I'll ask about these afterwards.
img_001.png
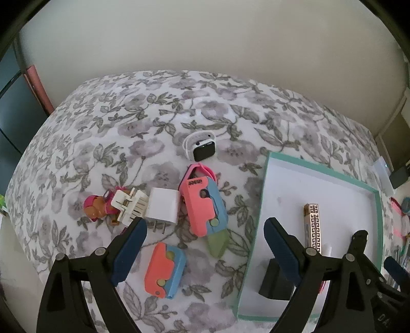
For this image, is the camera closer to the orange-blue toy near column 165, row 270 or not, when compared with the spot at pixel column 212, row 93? yes
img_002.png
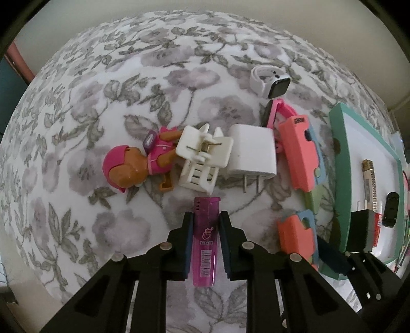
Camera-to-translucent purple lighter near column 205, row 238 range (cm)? 11.4
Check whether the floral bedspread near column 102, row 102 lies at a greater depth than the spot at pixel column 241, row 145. yes
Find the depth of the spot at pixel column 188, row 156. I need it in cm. 10.0
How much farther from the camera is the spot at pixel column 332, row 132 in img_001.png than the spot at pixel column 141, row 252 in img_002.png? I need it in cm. 16.0
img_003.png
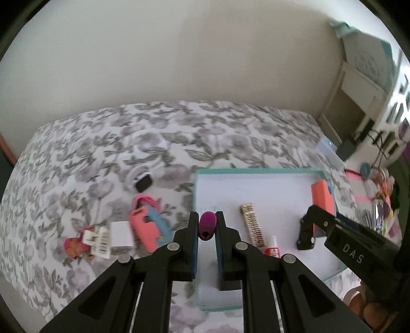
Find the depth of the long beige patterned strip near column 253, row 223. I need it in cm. 23.3
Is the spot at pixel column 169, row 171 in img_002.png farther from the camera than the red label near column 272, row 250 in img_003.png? no
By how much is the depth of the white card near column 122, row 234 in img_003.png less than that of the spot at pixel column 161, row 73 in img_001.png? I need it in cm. 21.3
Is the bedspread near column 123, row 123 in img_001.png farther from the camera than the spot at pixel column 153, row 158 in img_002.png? yes
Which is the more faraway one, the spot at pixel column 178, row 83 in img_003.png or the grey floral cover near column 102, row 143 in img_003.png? spot at pixel column 178, row 83 in img_003.png
